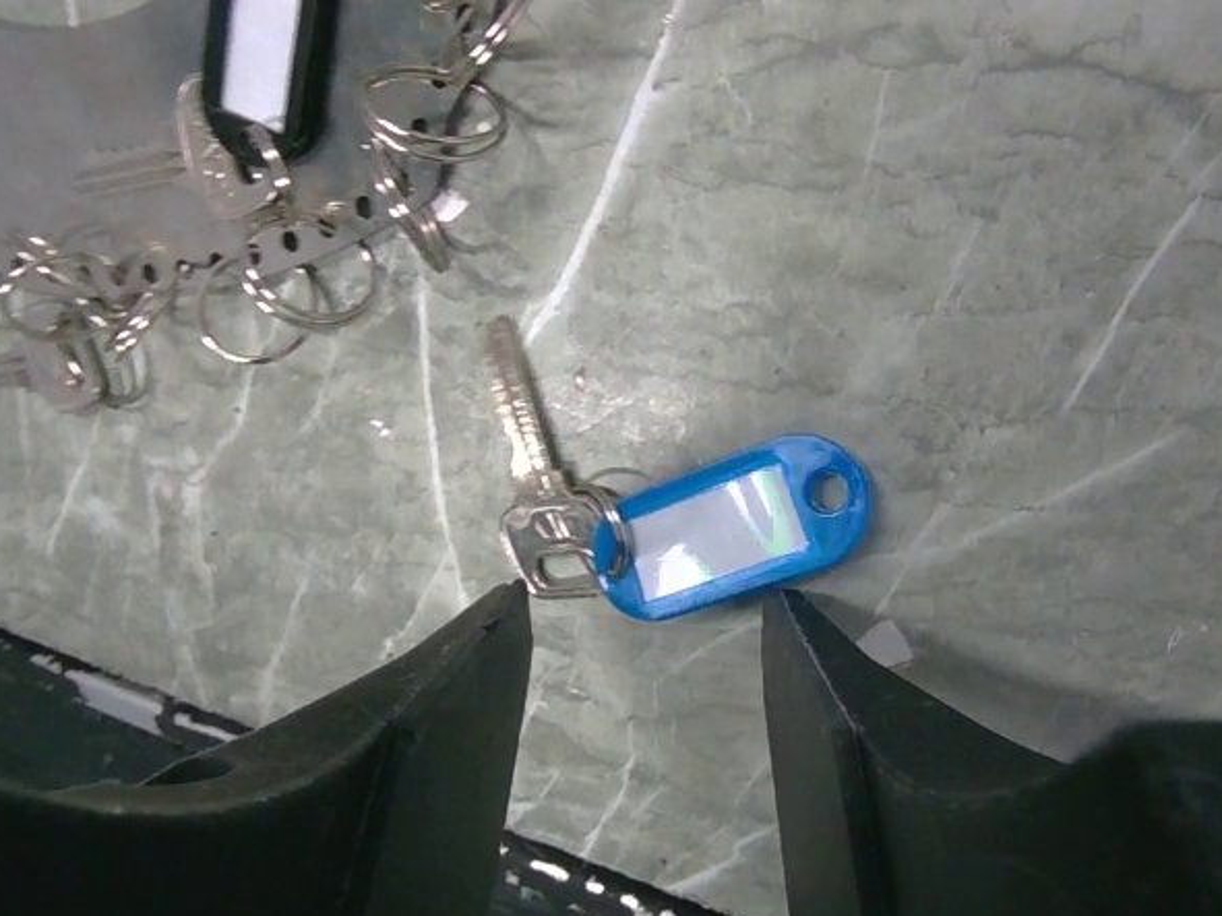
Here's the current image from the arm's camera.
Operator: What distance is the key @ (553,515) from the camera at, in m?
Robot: about 0.165m
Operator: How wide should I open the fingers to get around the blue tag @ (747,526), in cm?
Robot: about 2.2cm
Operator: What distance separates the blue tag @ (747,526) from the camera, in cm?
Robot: about 14.6cm
